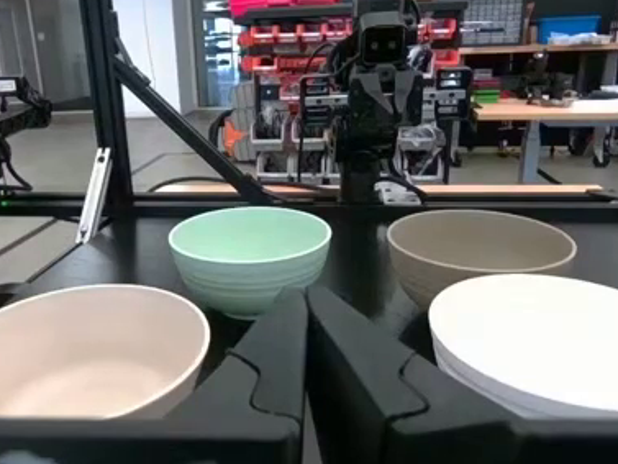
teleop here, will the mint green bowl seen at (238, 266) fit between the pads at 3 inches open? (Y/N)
N
